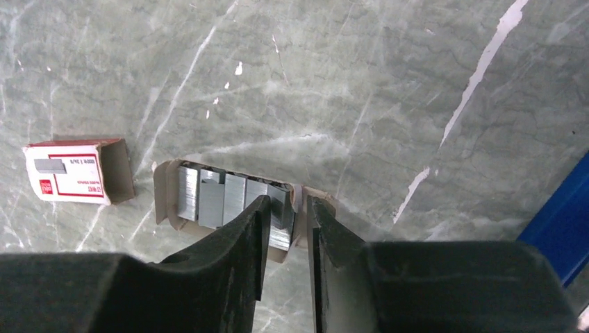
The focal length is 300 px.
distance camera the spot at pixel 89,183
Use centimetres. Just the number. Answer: 18.1
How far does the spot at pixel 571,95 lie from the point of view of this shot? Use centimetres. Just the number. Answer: 11.1
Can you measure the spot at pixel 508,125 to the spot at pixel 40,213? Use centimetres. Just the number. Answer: 30.8
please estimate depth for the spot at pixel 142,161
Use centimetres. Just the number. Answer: 18.5
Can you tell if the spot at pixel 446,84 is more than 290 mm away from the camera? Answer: No
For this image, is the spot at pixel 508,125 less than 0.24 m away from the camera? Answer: Yes
